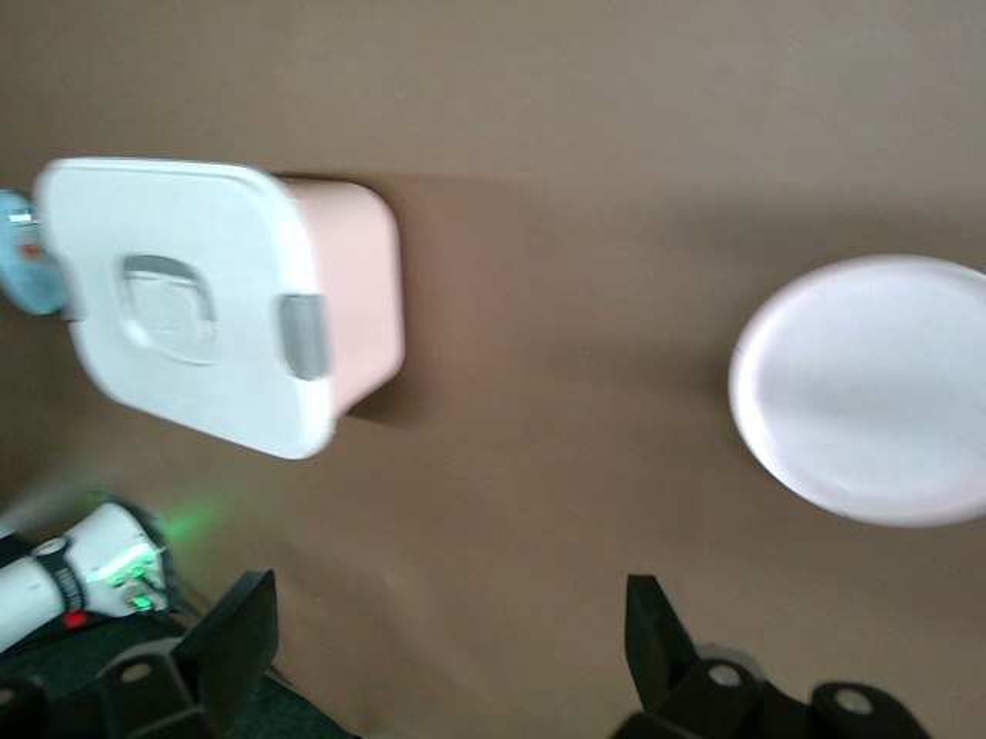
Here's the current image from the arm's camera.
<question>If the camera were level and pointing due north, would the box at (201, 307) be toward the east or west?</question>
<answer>West</answer>
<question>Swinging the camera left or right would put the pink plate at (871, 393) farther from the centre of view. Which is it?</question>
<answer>Left</answer>
